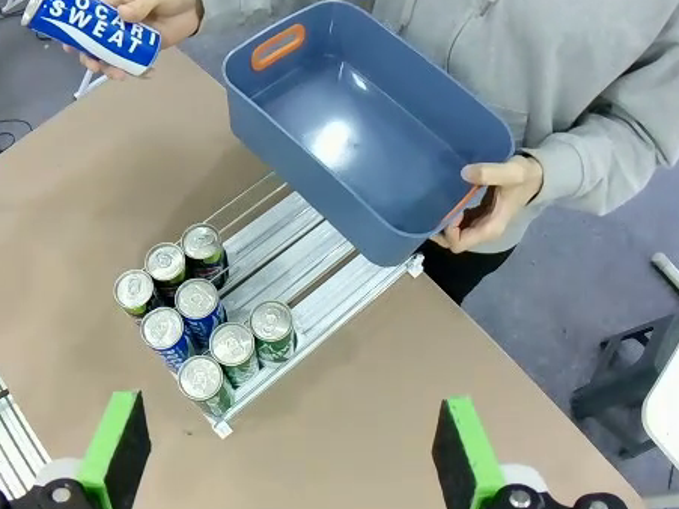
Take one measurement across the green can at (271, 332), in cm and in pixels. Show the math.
True size ≈ 4.5 cm
Edges: (254, 337), (292, 328)
Size in the image = √((292 - 254)² + (337 - 328)²) = 39 px
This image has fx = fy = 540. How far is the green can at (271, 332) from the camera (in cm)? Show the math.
Depth = focal length · true size / size in the image = 540 · 4.5 / 39 = 62.3 cm
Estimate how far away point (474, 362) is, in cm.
73.1
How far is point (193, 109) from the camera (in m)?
0.939
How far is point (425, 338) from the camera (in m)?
0.749
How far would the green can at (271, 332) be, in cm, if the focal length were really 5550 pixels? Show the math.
Depth = focal length · true size / size in the image = 5550 · 4.5 / 39 = 640.4 cm
